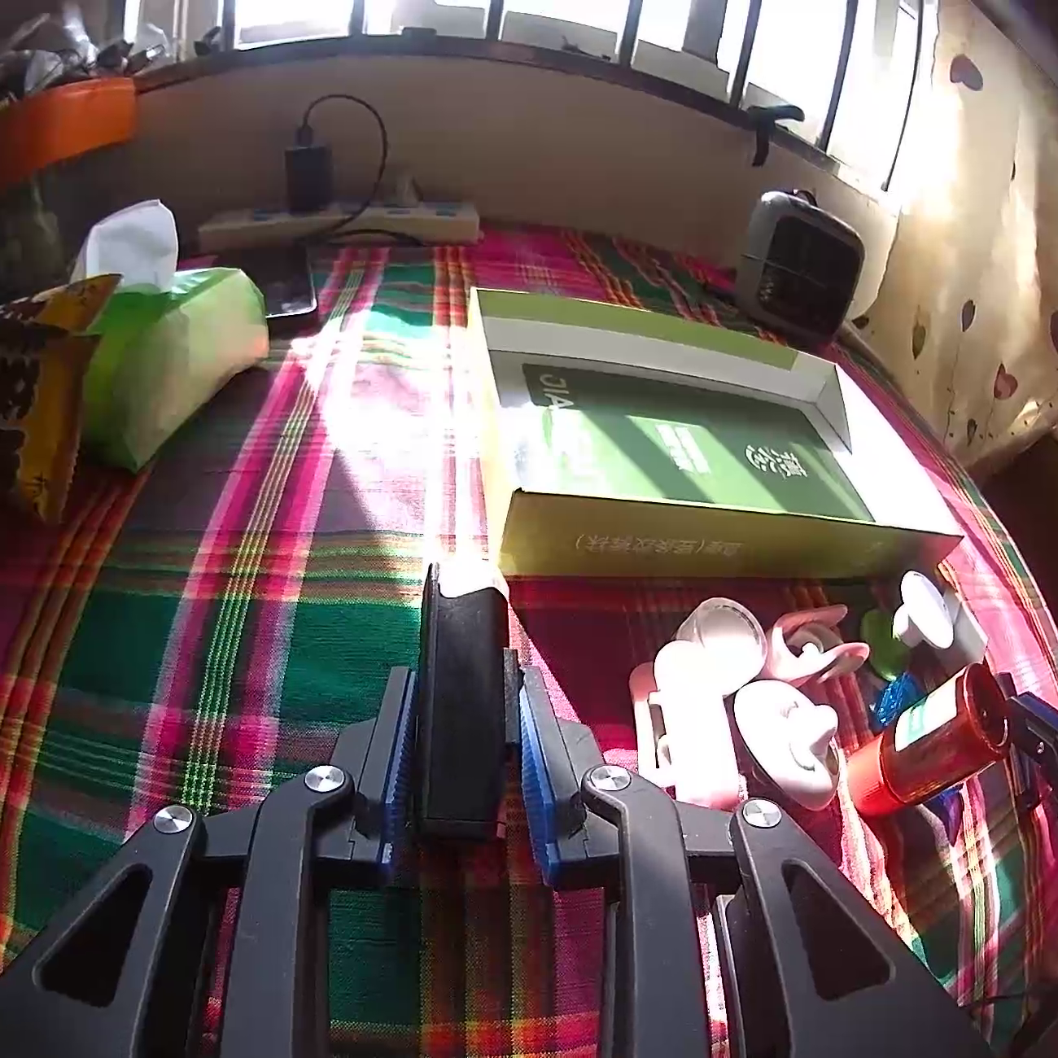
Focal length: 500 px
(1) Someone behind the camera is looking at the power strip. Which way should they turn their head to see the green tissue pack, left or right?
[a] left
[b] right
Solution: a
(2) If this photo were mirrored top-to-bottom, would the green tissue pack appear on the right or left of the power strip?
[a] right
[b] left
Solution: b
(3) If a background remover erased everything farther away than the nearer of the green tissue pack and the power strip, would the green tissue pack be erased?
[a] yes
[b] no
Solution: b
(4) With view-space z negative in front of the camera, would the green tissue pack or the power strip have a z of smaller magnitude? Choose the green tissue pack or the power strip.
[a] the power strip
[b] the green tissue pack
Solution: b
